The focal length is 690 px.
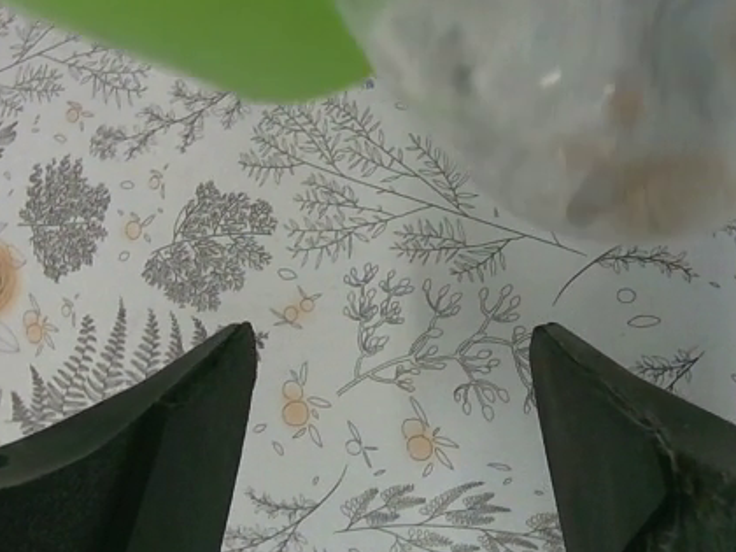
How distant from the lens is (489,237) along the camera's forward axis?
0.895 feet

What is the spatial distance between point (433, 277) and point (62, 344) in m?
0.20

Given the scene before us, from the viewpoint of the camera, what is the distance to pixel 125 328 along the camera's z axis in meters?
0.34

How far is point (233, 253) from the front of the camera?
12.49 inches

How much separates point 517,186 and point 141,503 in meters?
0.21

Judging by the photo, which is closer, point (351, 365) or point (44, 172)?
point (351, 365)

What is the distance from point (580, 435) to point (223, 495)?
0.215ft

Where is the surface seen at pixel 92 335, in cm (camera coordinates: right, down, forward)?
(-13.7, 3.0, 34.7)

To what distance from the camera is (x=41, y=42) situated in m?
0.36

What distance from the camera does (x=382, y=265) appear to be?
0.950 ft

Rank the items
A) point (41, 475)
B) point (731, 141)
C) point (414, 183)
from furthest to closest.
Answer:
point (414, 183)
point (731, 141)
point (41, 475)

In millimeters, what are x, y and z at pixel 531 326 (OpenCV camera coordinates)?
(64, 20, 266)

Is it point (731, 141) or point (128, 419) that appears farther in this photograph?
point (731, 141)

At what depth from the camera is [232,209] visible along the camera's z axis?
12.51 inches

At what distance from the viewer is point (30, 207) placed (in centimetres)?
36.4

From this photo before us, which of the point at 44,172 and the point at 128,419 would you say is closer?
the point at 128,419

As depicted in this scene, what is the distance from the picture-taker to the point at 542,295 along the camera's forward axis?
0.27 meters

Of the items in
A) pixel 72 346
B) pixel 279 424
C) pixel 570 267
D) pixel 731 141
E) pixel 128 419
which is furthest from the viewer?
pixel 72 346

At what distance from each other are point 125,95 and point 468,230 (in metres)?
0.19

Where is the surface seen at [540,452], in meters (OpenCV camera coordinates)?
(0.067, 0.068, 0.265)

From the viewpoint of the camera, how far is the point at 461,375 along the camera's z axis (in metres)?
0.28

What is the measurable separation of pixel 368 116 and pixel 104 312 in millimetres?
165

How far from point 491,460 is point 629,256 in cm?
9.6
